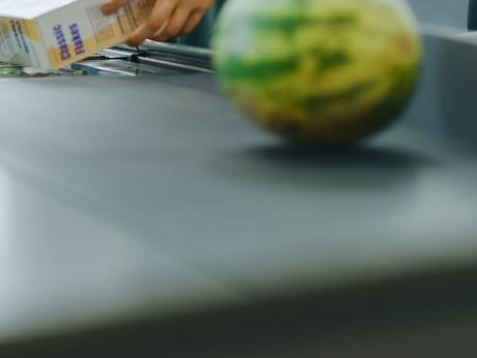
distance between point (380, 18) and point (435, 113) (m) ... 0.2
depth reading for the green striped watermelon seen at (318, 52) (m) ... 1.5
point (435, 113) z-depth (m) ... 1.7
